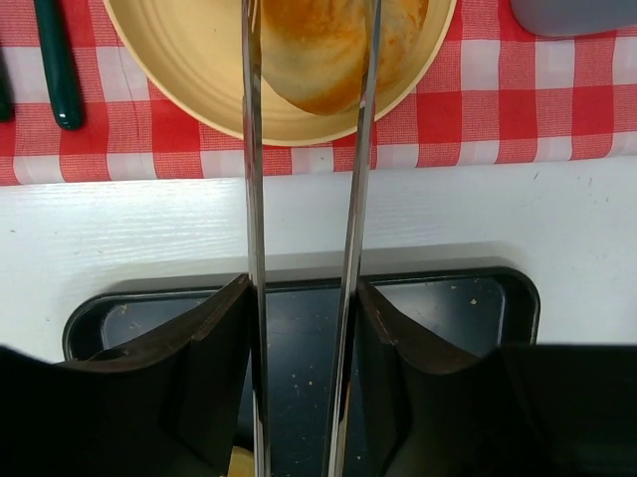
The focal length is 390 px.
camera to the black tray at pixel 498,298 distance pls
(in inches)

It's roughly 12.3 in from the lens.

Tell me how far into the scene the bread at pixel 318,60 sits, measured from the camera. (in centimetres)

17.4 cm, roughly.

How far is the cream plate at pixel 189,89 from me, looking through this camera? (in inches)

It's about 8.9 in away.

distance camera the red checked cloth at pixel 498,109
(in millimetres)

Depth: 261 mm.

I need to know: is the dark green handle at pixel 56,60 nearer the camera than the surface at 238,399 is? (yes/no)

No.

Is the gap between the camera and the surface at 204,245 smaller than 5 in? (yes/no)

No.

